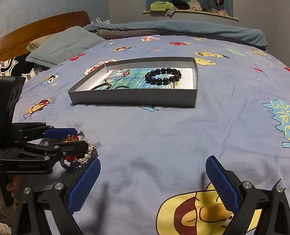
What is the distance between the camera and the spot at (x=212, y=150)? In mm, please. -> 134 millimetres, roughly.
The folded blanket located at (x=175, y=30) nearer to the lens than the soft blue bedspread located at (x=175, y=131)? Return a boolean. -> false
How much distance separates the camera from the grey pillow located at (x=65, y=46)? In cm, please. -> I'd say 78.4 centimetres.
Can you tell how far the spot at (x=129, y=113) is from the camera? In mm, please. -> Roughly 227 millimetres from the viewpoint.
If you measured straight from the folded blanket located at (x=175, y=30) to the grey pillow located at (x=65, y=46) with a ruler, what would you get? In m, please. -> Somewhere around 0.915 metres.
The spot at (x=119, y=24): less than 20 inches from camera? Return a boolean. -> false
